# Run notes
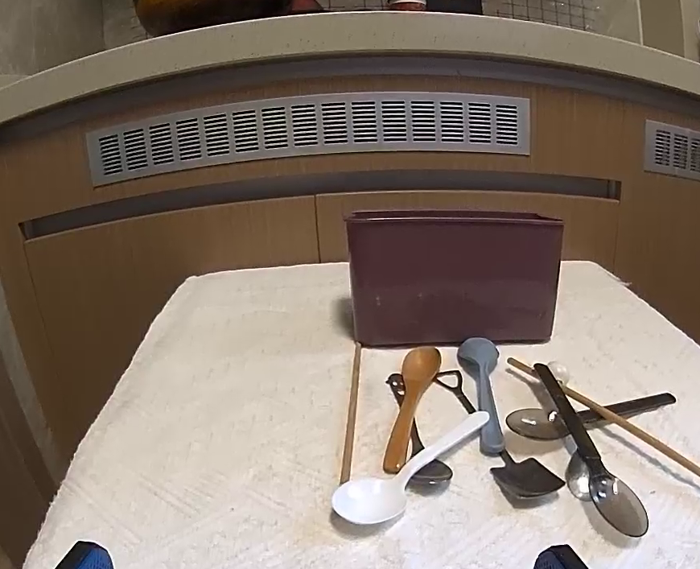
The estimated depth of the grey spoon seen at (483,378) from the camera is thirty-five centimetres.
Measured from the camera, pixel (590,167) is sixty-four centimetres away.
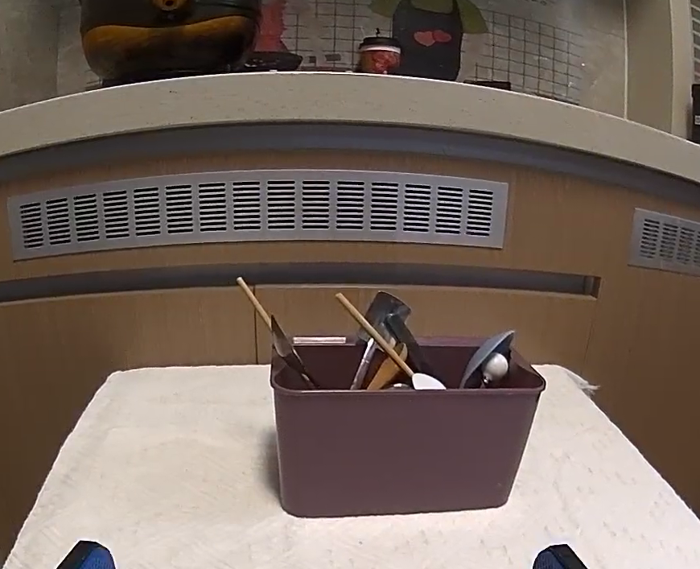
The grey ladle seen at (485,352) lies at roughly thirty-six centimetres from the camera.
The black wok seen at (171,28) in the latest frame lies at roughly sixty-two centimetres from the camera.
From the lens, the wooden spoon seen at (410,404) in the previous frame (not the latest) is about thirty-two centimetres away.
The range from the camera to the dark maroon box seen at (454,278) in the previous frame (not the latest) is forty centimetres.
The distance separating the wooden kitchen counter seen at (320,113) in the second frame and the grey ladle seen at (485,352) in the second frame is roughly twenty-nine centimetres.
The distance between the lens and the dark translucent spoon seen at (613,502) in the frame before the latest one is twenty-two centimetres.
